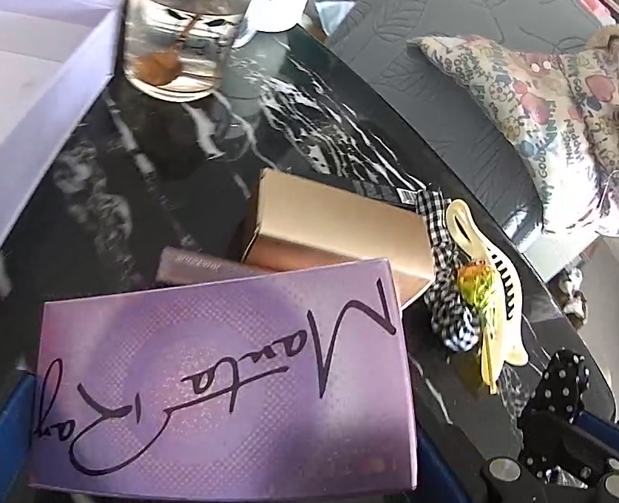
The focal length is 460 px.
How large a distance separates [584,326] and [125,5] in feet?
6.327

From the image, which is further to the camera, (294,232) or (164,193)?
(164,193)

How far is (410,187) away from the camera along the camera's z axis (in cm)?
34.9

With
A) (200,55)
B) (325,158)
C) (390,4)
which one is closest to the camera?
(200,55)

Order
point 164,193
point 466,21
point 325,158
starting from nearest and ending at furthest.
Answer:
point 164,193 → point 325,158 → point 466,21

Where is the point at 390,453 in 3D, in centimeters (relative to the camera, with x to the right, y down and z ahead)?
(1.7, 3.9, 8.2)

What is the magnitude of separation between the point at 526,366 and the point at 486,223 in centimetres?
13.0

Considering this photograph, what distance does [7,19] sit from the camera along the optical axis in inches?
9.58

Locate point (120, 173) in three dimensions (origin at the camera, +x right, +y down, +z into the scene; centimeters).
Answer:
(-10.7, -4.6, 24.3)

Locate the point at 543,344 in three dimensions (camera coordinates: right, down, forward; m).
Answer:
(0.184, 0.069, 0.312)

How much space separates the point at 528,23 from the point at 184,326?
59.4 centimetres

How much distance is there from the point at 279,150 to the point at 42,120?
0.164 meters

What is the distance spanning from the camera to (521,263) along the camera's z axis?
0.358m

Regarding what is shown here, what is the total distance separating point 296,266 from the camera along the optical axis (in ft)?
0.750

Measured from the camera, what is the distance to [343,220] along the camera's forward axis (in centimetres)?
23.4

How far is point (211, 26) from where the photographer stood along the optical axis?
9.96 inches

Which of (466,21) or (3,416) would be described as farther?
(466,21)

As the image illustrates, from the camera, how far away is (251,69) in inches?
14.42

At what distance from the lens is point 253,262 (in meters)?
0.224

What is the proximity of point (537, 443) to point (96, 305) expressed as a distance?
179 mm

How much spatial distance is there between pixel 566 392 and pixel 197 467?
168 mm

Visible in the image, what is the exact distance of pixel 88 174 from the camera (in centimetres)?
23.3

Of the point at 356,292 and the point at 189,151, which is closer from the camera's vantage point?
the point at 356,292
